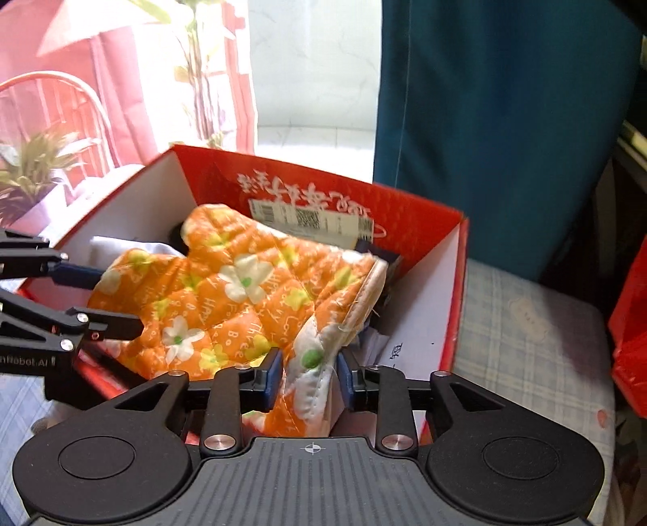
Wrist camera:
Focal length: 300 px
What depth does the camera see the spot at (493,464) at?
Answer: 0.044 metres
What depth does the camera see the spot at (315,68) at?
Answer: 1.487 metres
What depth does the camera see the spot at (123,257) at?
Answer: 0.197 metres
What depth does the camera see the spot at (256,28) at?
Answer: 1.305 metres
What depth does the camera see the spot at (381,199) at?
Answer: 0.237 metres
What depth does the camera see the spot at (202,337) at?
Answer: 0.186 metres
